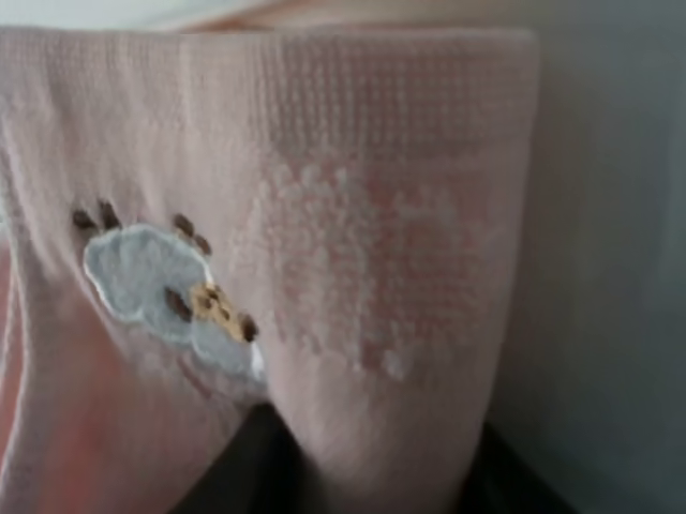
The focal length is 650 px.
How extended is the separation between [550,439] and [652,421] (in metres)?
0.018

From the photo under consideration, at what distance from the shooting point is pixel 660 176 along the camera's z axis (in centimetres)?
9.9

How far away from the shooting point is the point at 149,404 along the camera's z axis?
0.425ft

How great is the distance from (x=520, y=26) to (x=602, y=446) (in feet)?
0.223

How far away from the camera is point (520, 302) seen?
0.382 ft

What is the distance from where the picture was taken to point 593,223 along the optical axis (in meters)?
0.105

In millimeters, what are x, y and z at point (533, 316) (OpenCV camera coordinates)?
(33, 10, 115)

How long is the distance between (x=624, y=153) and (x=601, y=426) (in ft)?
0.146

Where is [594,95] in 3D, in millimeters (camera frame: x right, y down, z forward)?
(38, -25, 101)

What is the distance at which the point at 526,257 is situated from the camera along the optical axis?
4.47 inches

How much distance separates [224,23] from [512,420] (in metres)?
0.114

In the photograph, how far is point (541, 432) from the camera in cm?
11.8

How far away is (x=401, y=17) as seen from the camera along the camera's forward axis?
0.123 meters

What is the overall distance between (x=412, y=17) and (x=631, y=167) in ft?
0.158

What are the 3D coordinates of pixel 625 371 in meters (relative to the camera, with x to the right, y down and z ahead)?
(0.045, 0.018, 0.106)

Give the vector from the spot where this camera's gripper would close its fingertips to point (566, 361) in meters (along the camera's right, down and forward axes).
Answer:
(0.035, -0.012, -0.007)

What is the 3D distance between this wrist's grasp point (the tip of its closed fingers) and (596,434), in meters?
0.041

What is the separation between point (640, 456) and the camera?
0.107 metres

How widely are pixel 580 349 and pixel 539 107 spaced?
41 mm

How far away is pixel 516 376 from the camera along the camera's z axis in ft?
0.393
